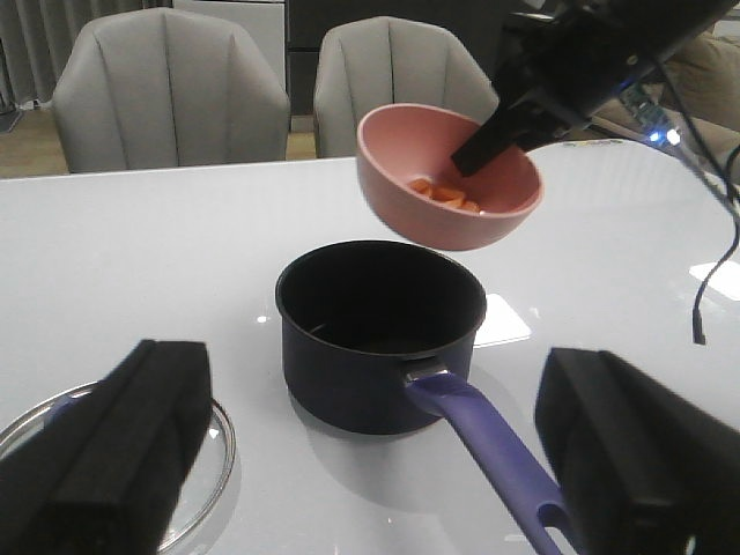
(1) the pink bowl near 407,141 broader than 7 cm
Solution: Yep.
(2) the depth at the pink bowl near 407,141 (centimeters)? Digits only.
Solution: 44.0
